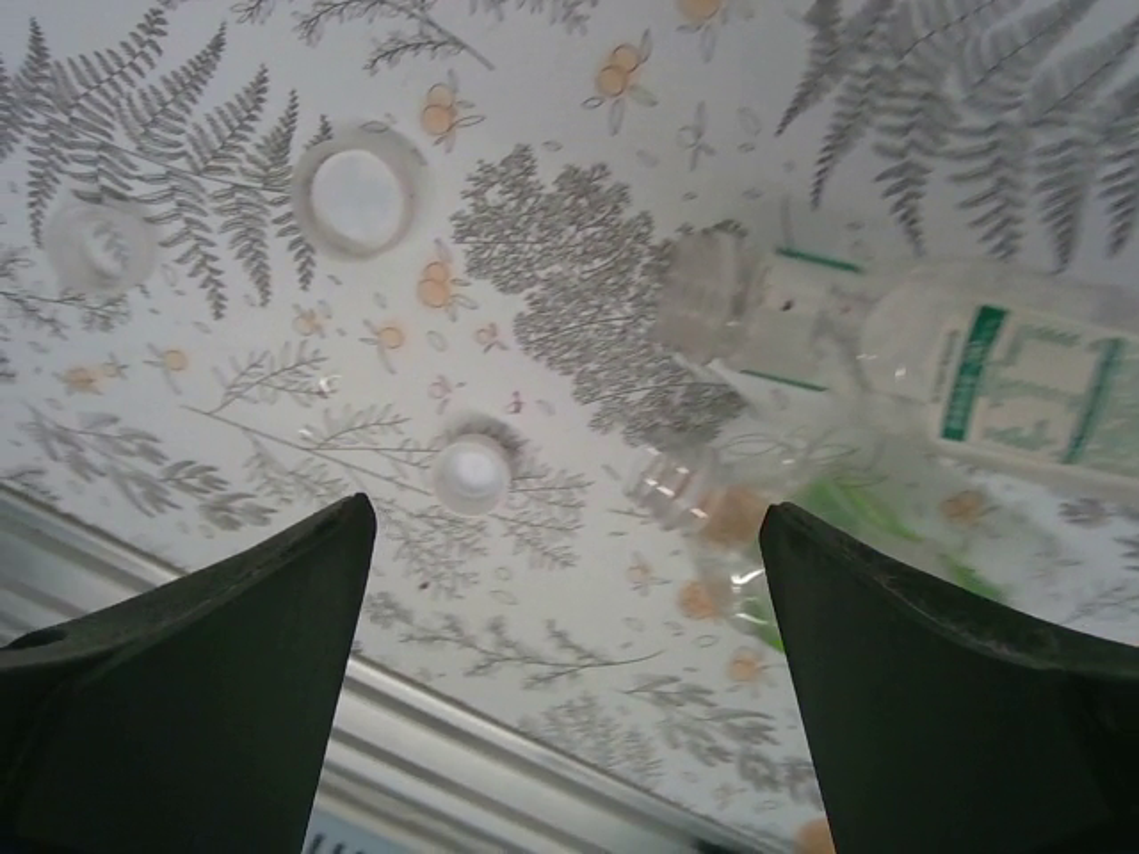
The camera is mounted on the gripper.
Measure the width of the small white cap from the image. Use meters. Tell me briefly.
Somewhere near 0.031 m.

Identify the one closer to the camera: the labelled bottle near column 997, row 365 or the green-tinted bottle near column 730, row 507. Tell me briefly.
Pretty sure it's the labelled bottle.

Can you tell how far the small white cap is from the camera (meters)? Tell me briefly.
0.271 m or so.

